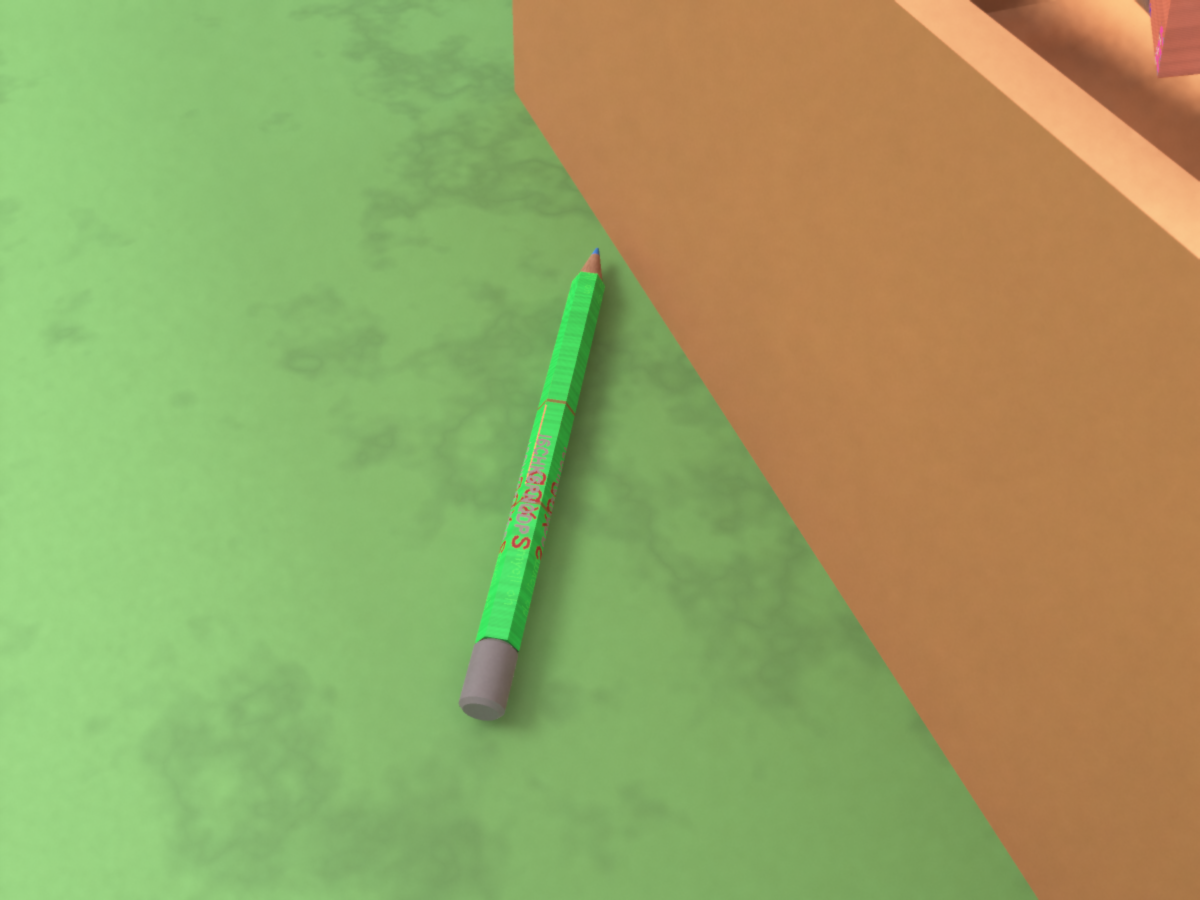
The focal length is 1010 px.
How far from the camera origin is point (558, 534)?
0.235 meters

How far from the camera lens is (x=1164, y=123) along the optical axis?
35.2 cm

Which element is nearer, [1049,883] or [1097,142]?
[1097,142]

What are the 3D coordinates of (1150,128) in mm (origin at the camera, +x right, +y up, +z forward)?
(192, 112, 350)

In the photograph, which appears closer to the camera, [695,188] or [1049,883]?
[1049,883]

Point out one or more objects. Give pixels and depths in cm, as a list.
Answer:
- pencil (532, 504): 22.9 cm

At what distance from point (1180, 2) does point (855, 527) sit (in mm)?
168

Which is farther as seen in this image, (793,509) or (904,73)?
(793,509)

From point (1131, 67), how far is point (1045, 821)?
311 mm

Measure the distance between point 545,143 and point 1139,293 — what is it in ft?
0.780

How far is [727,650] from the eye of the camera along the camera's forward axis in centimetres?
21.7

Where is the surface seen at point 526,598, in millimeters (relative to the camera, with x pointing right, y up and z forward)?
(-16, -32, 216)

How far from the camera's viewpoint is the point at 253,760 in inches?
7.78

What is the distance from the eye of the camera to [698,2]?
21.3 centimetres

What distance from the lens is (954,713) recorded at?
0.197m

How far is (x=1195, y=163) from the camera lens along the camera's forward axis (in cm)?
33.7

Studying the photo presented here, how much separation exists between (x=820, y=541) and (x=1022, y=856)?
75 mm

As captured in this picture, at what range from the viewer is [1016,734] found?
17.9 centimetres
